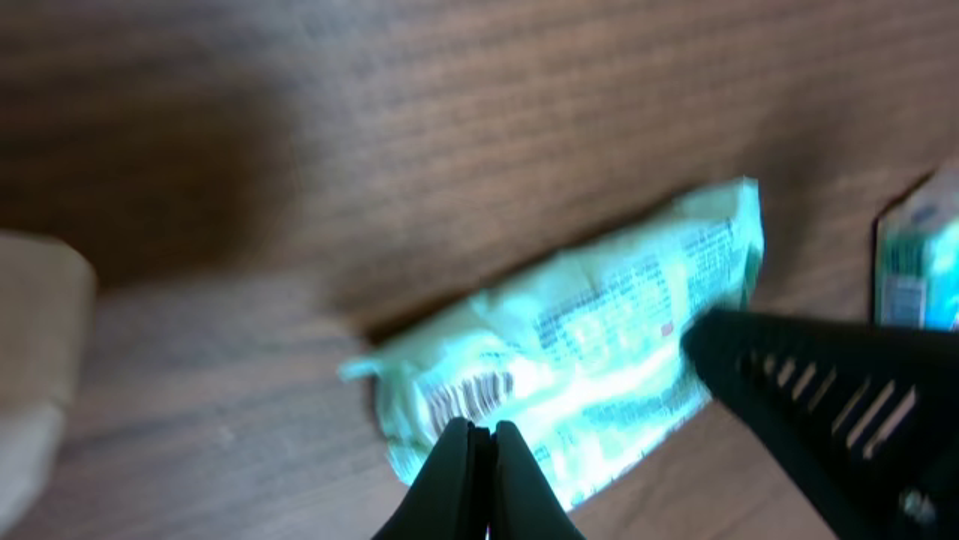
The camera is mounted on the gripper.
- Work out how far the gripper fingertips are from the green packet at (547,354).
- approximately 1.3 in
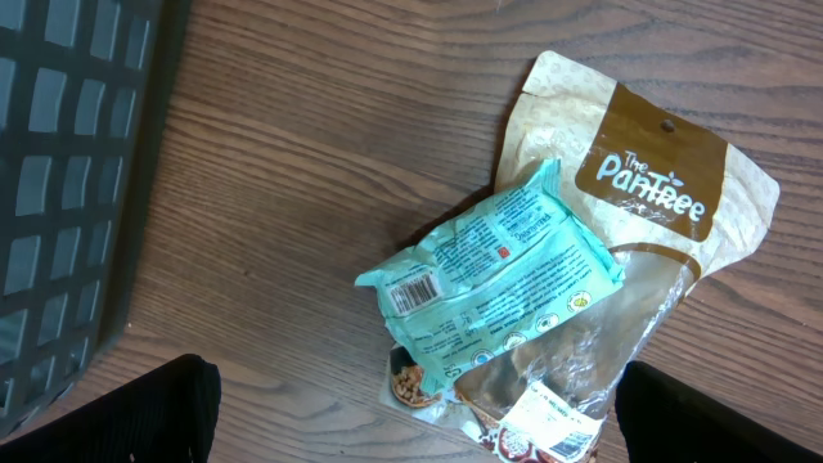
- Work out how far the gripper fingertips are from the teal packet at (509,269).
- approximately 5.1 in
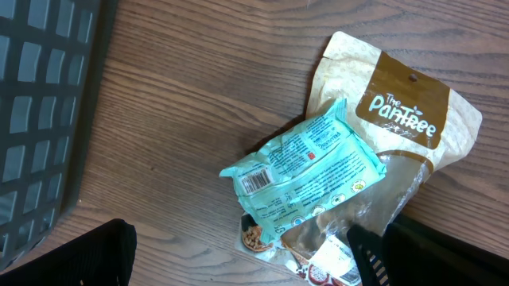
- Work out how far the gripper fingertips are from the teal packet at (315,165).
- approximately 5.1 in
